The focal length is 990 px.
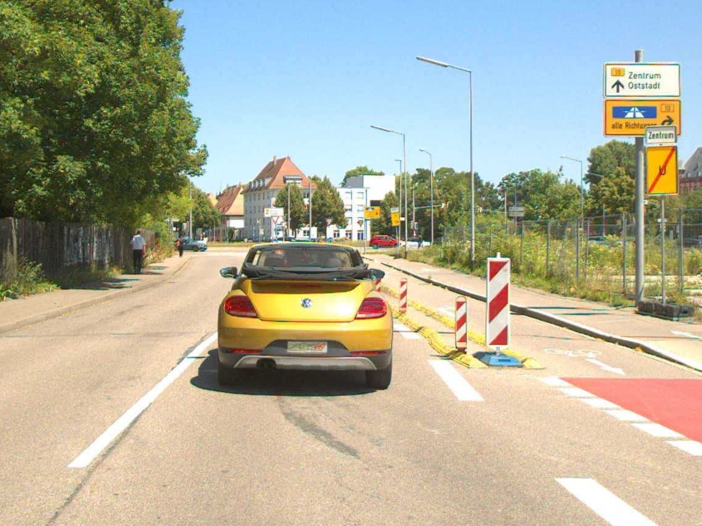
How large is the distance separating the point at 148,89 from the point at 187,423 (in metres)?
21.0

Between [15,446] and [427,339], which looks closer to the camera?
[15,446]

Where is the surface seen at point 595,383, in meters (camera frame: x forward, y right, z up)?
(11.26, 2.71, -1.28)

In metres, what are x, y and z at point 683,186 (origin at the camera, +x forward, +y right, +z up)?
(19.01, 6.24, 1.38)

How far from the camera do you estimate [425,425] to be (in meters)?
8.45

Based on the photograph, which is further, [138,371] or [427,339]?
[427,339]

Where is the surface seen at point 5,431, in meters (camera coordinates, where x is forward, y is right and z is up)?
(7.95, -2.81, -1.30)

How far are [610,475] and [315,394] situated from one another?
3606mm

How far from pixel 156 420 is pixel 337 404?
1.81 metres

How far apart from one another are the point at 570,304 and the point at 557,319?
4523 mm

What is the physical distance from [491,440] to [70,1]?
17.5 m

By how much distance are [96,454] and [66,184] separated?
70.4 ft

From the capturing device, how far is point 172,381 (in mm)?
10588

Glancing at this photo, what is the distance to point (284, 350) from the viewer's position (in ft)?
29.7

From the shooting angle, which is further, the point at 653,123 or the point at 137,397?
the point at 653,123

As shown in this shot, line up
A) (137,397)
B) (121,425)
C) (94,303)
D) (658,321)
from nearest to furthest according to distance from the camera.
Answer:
(121,425) → (137,397) → (658,321) → (94,303)

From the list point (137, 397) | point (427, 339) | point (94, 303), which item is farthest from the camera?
point (94, 303)

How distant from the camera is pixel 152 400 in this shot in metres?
9.27

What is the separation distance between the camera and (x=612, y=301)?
2337cm

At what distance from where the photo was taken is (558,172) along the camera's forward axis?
6004cm

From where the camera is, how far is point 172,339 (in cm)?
1511

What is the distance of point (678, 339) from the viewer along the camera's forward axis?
1540 centimetres

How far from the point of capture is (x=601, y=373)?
12.0 m
